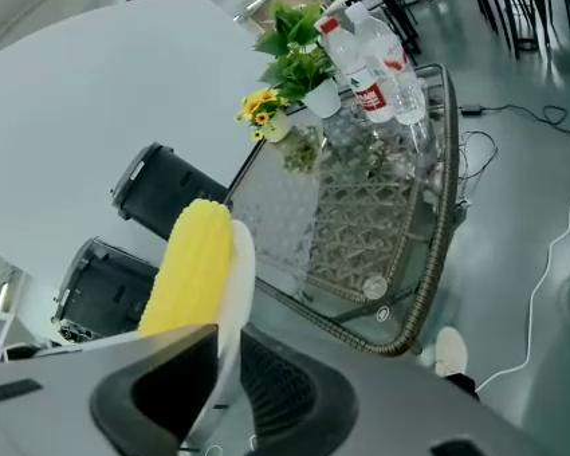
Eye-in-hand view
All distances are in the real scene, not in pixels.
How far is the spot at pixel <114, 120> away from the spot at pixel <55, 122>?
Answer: Around 0.52 meters.
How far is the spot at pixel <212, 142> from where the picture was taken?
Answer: 1.79 meters from the camera.
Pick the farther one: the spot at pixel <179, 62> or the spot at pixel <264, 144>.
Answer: The spot at pixel <179, 62> sits farther back.
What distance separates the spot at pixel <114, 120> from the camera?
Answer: Close to 1.21 meters.
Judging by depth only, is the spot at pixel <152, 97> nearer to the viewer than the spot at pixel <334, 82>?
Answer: Nope.
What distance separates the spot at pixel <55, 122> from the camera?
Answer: 0.86 meters, roughly.
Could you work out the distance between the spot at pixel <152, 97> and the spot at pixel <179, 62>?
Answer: roughly 0.46 meters
